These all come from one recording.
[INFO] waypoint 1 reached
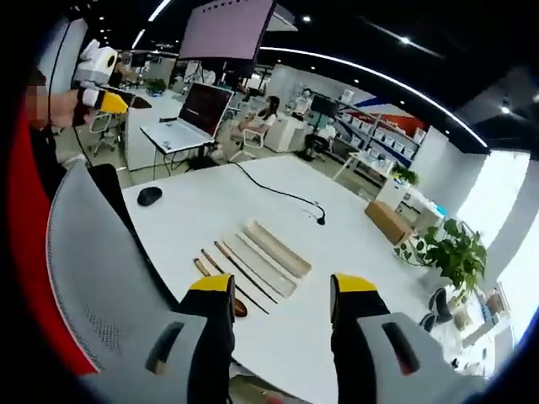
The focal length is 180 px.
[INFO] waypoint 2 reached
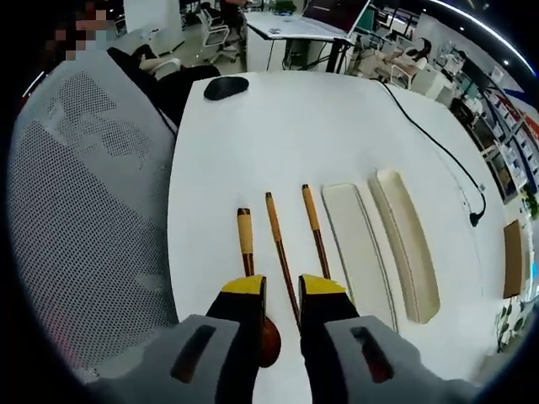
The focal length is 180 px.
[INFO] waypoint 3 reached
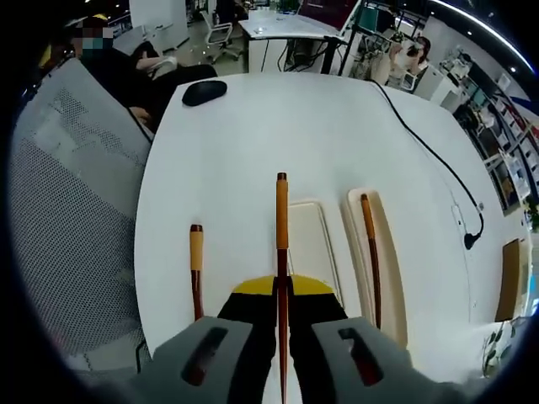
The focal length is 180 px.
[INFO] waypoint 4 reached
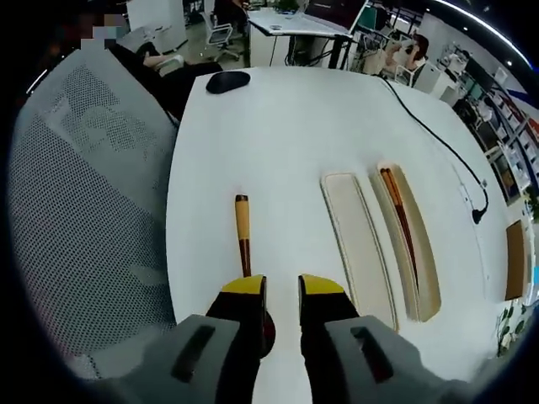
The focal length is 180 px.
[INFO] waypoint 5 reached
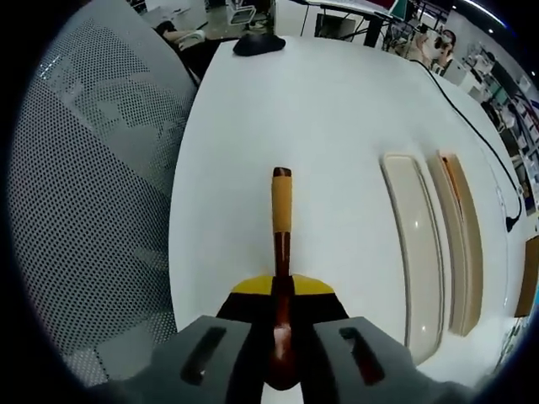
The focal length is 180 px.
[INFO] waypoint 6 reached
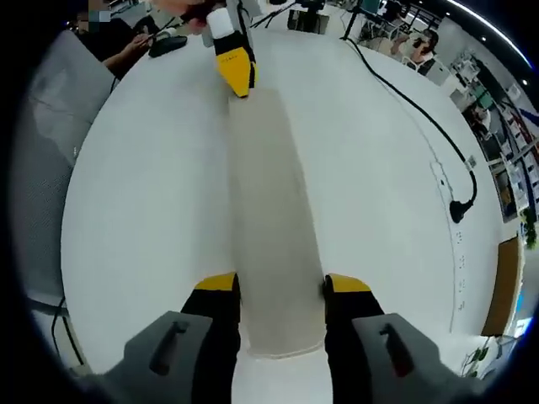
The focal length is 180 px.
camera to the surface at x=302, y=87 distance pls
0.22 m
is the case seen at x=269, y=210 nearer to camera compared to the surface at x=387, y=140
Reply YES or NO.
YES
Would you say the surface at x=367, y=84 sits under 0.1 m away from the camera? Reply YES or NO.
NO
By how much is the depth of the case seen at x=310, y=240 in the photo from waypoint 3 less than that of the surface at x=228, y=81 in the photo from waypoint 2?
0.11 m
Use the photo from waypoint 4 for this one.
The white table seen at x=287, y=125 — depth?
0.28 m
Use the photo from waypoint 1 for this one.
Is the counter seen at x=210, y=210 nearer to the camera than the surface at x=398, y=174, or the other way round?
the counter seen at x=210, y=210
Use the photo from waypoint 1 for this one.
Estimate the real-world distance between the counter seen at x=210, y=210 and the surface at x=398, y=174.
3.32 m
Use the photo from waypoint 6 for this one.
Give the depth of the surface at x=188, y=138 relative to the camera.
0.16 m
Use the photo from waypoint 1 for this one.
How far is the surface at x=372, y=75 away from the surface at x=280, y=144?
4.11 m
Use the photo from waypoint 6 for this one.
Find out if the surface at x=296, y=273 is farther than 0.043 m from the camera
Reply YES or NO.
YES
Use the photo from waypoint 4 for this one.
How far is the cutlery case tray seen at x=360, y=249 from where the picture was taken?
0.19 m
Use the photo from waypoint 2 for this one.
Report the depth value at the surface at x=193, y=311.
0.15 m
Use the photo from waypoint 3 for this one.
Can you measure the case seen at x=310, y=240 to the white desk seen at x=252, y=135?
0.18 m
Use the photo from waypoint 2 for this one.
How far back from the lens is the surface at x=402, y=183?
0.22 m
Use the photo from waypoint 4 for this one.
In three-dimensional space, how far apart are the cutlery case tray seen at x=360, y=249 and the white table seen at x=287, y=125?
0.22 m
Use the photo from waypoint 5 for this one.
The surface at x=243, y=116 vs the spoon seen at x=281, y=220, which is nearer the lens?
the spoon seen at x=281, y=220
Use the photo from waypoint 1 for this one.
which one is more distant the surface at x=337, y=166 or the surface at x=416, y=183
the surface at x=337, y=166
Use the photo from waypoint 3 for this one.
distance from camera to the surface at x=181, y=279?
0.17 m
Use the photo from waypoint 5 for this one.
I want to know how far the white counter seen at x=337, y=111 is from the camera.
0.19 m
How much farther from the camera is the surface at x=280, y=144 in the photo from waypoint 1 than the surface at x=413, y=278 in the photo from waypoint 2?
3.61 m
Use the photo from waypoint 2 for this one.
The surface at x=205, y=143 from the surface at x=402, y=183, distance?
0.31 m
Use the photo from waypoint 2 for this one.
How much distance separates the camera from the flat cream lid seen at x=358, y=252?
0.20 m
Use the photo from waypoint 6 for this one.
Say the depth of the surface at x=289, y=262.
0.11 m
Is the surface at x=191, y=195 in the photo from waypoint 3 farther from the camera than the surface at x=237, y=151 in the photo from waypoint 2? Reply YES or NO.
NO
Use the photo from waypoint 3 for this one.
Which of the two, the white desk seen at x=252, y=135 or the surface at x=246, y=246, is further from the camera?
the white desk seen at x=252, y=135
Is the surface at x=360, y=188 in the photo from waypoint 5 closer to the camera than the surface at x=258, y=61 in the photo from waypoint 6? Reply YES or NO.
YES
